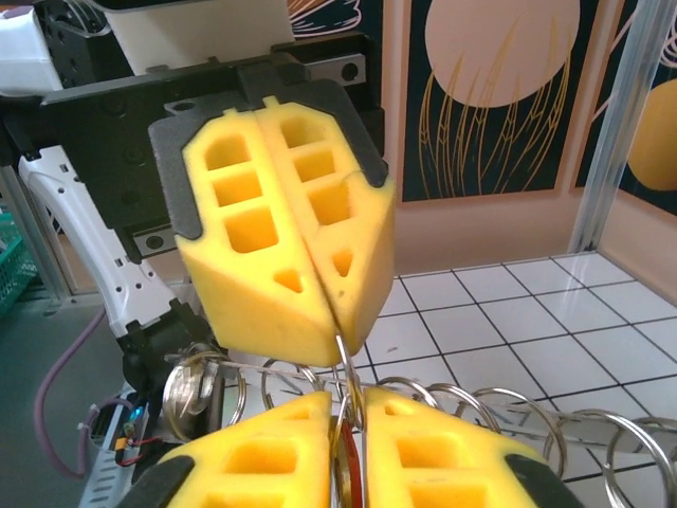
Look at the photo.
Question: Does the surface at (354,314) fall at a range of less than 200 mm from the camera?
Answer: yes

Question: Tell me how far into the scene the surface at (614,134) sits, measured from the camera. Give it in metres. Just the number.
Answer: 0.755

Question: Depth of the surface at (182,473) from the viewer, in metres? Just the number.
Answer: 0.060

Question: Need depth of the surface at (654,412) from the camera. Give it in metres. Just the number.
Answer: 0.489

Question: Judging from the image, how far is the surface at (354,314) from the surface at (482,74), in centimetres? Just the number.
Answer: 72.0

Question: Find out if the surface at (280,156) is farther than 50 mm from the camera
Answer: yes

